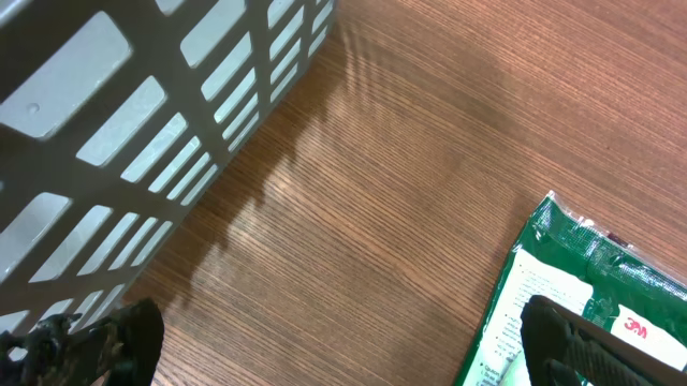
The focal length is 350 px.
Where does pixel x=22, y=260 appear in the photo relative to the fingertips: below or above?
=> Above.
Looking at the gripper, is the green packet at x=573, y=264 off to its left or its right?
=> Right.
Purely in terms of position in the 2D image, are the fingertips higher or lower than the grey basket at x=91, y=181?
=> Lower.
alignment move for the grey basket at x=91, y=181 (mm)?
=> Left by 73 millimetres, up by 31 millimetres.
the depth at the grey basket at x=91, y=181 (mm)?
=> 100 millimetres.
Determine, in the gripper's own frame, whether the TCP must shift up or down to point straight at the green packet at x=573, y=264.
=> Down.
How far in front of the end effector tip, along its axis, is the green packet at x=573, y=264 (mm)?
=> 117 millimetres.
